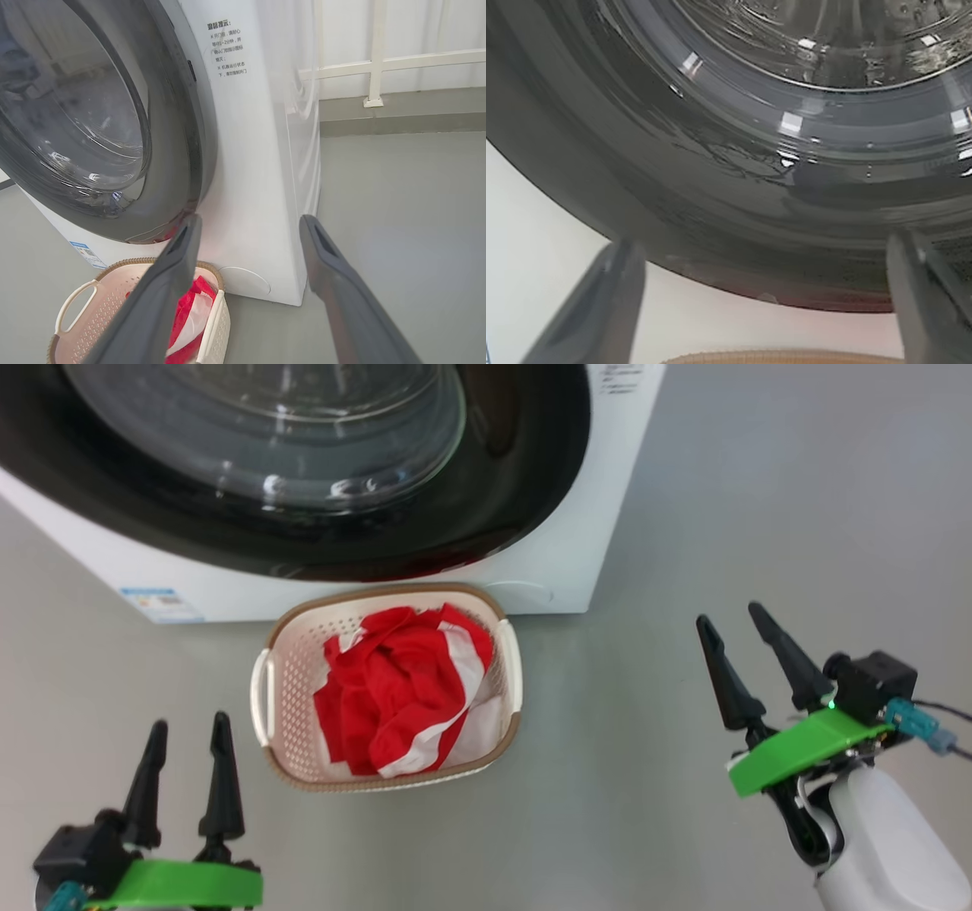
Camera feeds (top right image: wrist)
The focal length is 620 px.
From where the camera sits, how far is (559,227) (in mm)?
393

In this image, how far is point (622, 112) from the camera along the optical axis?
318 mm

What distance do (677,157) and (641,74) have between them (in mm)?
47

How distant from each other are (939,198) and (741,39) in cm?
14.1

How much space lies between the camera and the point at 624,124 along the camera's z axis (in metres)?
0.32

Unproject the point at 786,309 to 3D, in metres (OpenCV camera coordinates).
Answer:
(0.039, 0.088, 0.424)

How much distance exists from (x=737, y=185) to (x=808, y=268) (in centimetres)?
6.6

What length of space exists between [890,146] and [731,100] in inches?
3.70

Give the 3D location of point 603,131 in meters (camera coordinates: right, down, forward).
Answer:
(-0.063, -0.025, 0.317)

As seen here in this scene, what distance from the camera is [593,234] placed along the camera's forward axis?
1.300 feet

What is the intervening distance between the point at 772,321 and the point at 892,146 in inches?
6.24

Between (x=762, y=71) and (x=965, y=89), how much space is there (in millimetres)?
114

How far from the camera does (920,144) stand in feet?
1.12

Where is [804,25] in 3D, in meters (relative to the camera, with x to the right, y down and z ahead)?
(0.041, -0.086, 0.329)

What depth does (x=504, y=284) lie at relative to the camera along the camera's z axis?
16.98 inches

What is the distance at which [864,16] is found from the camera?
1.056 feet

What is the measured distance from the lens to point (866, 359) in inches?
17.32

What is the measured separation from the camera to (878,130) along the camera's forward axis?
1.135 ft
